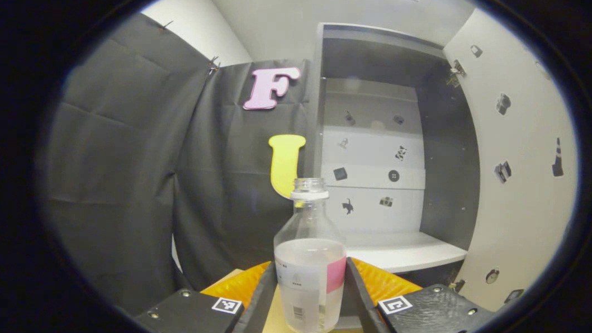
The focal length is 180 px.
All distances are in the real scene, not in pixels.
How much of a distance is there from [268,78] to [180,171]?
79.1cm

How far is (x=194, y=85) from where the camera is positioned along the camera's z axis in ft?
3.052

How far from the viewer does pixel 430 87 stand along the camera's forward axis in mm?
440

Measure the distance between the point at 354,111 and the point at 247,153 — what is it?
1.742 feet

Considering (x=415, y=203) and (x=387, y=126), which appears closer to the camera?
(x=415, y=203)

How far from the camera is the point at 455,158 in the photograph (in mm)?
334

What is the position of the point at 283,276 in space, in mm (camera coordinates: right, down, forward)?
(-11, 91, 107)

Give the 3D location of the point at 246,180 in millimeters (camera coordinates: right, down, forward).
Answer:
(-234, 75, 812)

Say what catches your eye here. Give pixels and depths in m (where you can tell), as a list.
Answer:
- clear plastic bottle (310, 272)
- cabinet door (519, 152)
- white shelf (406, 250): 0.324 m

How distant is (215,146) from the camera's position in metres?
0.869

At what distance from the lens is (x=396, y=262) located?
267 mm

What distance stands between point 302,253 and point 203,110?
43.14 inches

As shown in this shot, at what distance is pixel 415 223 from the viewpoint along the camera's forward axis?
483 millimetres

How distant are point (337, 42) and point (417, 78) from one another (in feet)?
1.171

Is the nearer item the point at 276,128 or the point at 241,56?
the point at 276,128

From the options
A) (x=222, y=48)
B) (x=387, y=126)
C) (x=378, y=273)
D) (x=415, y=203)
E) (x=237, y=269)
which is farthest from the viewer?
(x=222, y=48)

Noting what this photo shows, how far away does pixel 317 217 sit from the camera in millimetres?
121

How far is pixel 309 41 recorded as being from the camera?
1933 mm
